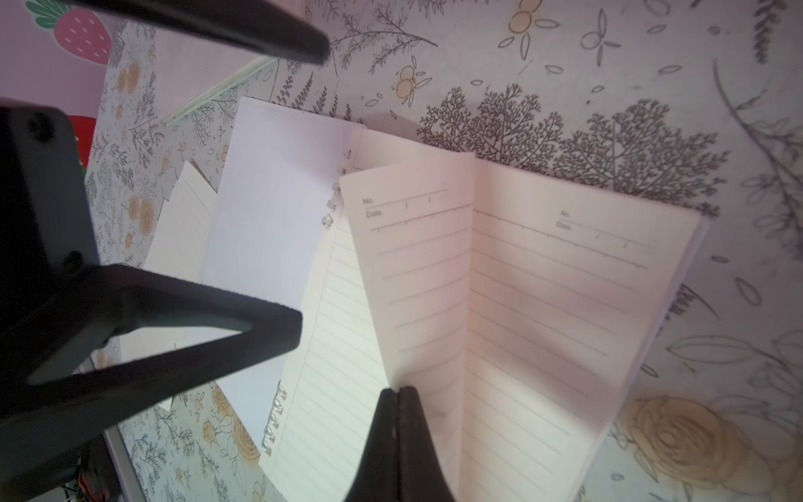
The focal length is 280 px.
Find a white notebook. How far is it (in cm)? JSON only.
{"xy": [514, 274], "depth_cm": 12.6}
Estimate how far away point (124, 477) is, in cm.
32.6
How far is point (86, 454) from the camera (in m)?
0.352
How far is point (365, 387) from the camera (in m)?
0.163
